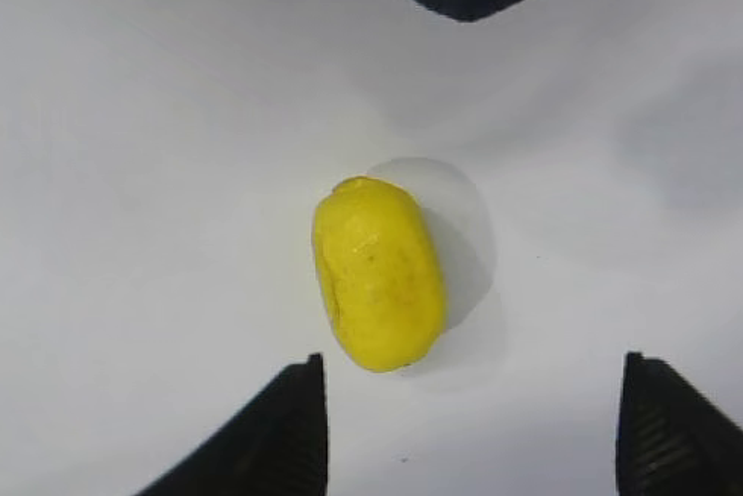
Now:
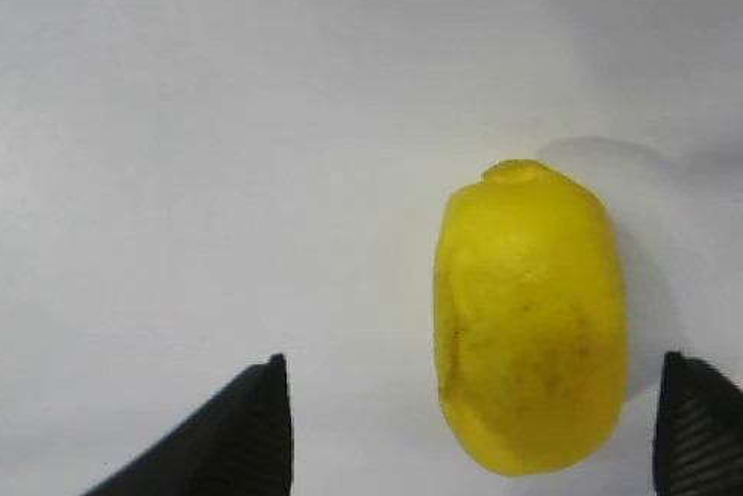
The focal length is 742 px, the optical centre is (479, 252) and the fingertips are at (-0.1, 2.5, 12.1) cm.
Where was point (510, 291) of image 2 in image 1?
[360, 250]
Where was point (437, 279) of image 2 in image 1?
[315, 256]
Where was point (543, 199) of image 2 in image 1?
[370, 195]
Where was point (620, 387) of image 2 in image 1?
[440, 296]
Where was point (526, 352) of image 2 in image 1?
[378, 283]
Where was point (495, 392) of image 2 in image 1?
[363, 313]
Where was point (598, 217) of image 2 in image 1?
[406, 200]
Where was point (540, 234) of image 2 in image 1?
[371, 214]
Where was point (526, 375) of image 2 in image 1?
[380, 297]
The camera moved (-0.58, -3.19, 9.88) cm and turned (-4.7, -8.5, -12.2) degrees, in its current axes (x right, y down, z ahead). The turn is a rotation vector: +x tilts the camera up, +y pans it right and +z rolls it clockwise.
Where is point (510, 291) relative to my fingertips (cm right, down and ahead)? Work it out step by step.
In image 1: (360, 250)
Lens distortion: small
Corrected for the turn = (360, 250) rotated by (4.7, 8.5, 12.2) degrees = (480, 176)
Shift in y = 176 - 291 = -115 px
Pixels from centre = 176 - 252 = -76 px
Depth = (focal length × move down - pixels from centre × move ahead) / shift = (742 × (-3.19) - (-76) × 9.88) / (-115) = (-2366.98 - (-750.88)) / (-115) = -1616.1 / (-115) = 14.1 cm
Right of the camera = (x - centre x) × depth / focal length = (510 - 479) × 14.1 / 742 = 0.6 cm
Down from the camera = (y - centre y) × depth / focal length = (291 - 252) × 14.1 / 742 = 0.7 cm
From the fingertips = (right, down, depth) - fingertips = (0.6, 0.7, 14.1) - (-0.1, 2.5, 12.1) = (0.7, -1.8, 2.0) cm
Between the fingers? no
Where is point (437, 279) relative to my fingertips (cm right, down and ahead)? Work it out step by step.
In image 1: (315, 256)
Lens distortion: small
Corrected for the turn = (315, 256) rotated by (4.7, 8.5, 12.2) degrees = (436, 173)
Shift in y = 173 - 279 = -106 px
Pixels from centre = 173 - 252 = -79 px
Depth = (focal length × move down - pixels from centre × move ahead) / shift = (742 × (-3.19) - (-79) × 9.88) / (-106) = (-2366.98 - (-780.52)) / (-106) = -1586.46 / (-106) = 15.0 cm
Right of the camera = (x - centre x) × depth / focal length = (437 - 479) × 15.0 / 742 = -0.8 cm
Down from the camera = (y - centre y) × depth / focal length = (279 - 252) × 15.0 / 742 = 0.5 cm
From the fingertips = (right, down, depth) - fingertips = (-0.8, 0.5, 15.0) - (-0.1, 2.5, 12.1) = (-0.7, -2.0, 2.9) cm
Between the fingers? no
